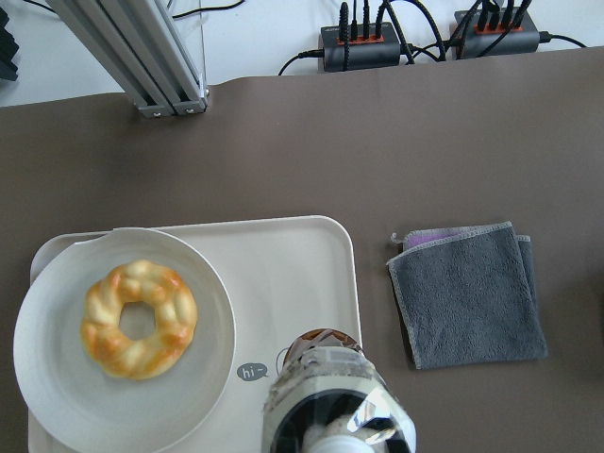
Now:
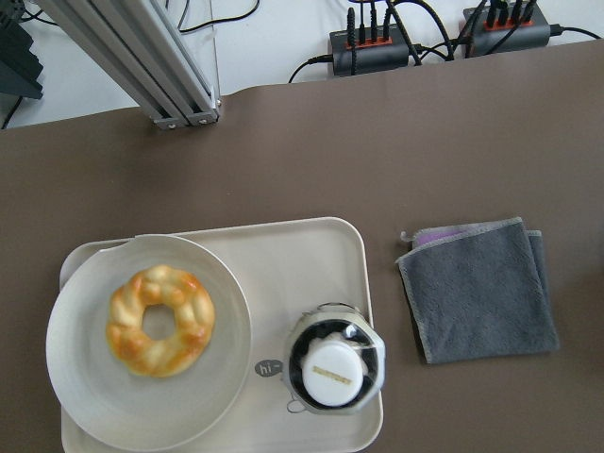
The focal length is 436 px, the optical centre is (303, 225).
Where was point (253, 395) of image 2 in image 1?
[235, 399]
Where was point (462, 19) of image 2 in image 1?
[454, 21]
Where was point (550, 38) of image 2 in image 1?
[539, 44]
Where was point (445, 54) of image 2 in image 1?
[437, 55]
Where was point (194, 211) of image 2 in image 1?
[178, 205]
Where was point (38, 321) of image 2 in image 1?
[5, 317]
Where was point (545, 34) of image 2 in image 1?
[534, 40]
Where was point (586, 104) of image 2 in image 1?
[577, 111]
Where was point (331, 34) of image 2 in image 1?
[322, 29]
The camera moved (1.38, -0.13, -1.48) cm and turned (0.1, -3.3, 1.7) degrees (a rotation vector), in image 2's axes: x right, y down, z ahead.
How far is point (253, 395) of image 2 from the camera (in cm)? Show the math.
In image 1: (235, 399)
Lens distortion: small
Corrected for the turn = (235, 399) rotated by (-0.1, 3.3, -1.7) degrees = (266, 400)
Parallax in x = 266 - 253 = 13 px
Pixels from centre = 266 - 303 = -37 px
Depth = (focal length · move right - pixels from centre · move ahead) / parallax = (436 · 1.38 - (-37) · (-1.48)) / 13 = (601.68 - 54.76) / 13 = 546.92 / 13 = 42.1 cm
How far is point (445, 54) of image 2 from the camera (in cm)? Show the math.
In image 1: (437, 55)
Lens distortion: small
Corrected for the turn = (437, 55) rotated by (-0.1, 3.3, -1.7) degrees = (460, 48)
Parallax in x = 460 - 445 = 15 px
Pixels from centre = 460 - 303 = 157 px
Depth = (focal length · move right - pixels from centre · move ahead) / parallax = (436 · 1.38 - 157 · (-1.48)) / 15 = (601.68 - (-232.36)) / 15 = 834.04 / 15 = 55.6 cm
